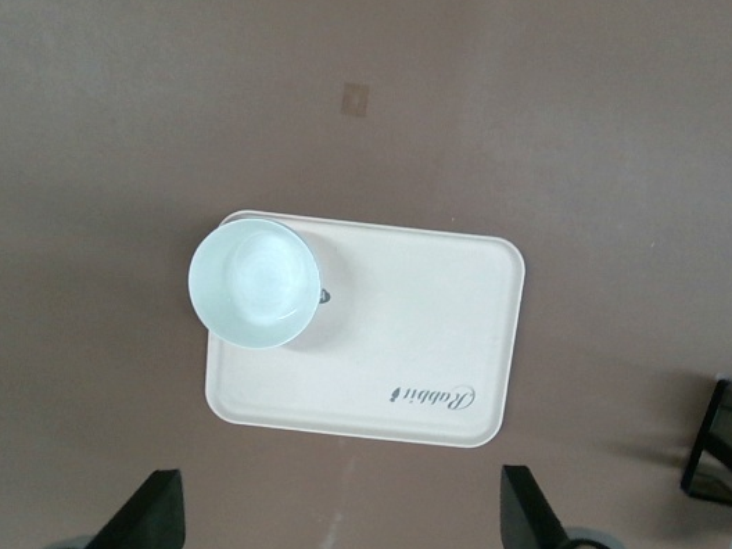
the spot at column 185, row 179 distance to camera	53.0 centimeters
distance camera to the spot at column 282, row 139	52.1 centimeters
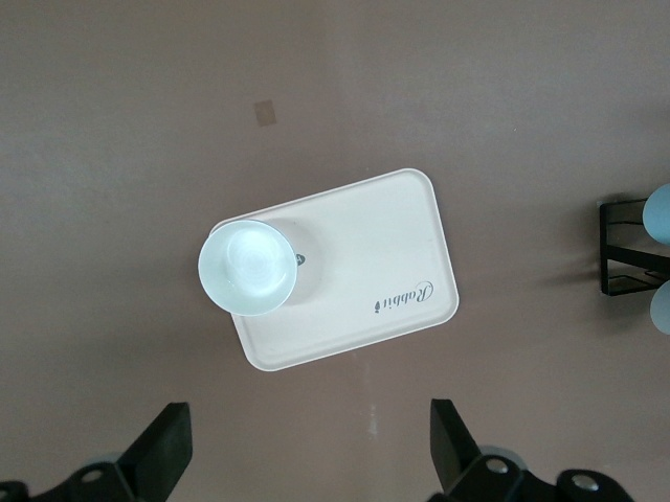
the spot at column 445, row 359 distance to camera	58.4 centimeters
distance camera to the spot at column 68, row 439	58.5 centimeters
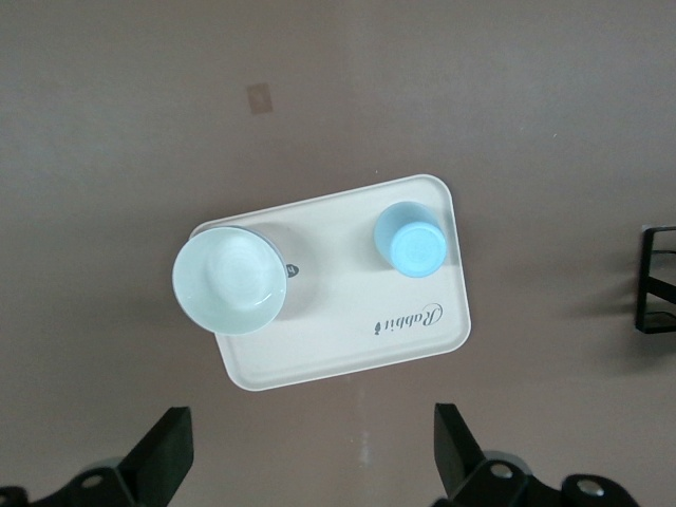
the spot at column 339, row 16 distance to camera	42.0 centimeters
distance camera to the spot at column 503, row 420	54.0 centimeters
